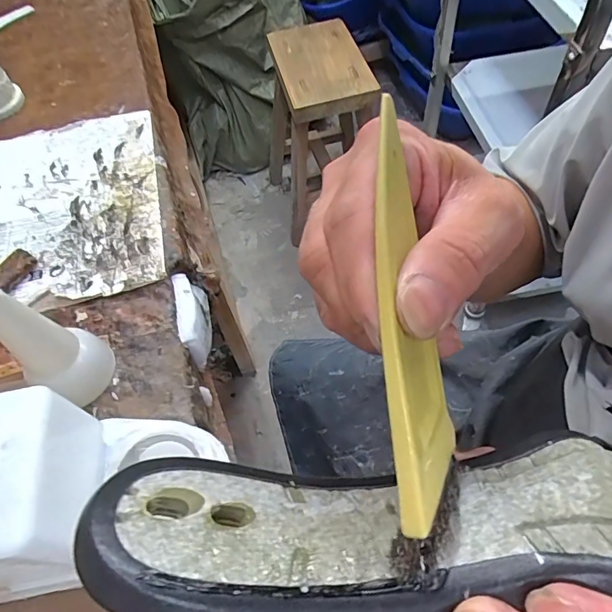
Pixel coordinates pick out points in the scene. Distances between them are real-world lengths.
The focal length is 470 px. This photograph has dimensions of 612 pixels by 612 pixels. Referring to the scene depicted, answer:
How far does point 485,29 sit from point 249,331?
0.856 m

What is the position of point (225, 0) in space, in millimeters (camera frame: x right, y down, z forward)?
(-193, -731, 1138)

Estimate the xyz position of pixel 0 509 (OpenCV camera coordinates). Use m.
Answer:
(-0.165, 0.110, 0.257)

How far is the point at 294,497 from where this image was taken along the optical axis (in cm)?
14.8

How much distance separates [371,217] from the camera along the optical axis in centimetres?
14.0

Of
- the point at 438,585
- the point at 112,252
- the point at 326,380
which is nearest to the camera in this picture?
the point at 438,585

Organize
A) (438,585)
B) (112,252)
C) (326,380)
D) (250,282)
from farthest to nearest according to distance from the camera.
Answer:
1. (250,282)
2. (326,380)
3. (112,252)
4. (438,585)

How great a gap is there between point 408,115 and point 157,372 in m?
1.491

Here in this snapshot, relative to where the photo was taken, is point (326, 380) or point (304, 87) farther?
point (304, 87)

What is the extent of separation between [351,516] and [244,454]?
3.192ft

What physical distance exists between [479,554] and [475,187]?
11.5 centimetres

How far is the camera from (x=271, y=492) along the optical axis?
14.8cm

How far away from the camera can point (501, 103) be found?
0.982m

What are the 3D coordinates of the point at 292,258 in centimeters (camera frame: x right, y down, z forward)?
(-4.0, -13.7, 136.6)

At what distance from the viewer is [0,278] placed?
0.471 meters

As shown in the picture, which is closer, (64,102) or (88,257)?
(88,257)

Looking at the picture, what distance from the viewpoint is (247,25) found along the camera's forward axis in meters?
1.225

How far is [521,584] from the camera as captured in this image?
4.81 inches

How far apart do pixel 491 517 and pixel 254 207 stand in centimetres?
138.5

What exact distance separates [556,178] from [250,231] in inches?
45.65

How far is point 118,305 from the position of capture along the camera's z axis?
46.8 cm

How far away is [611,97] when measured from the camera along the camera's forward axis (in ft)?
0.879
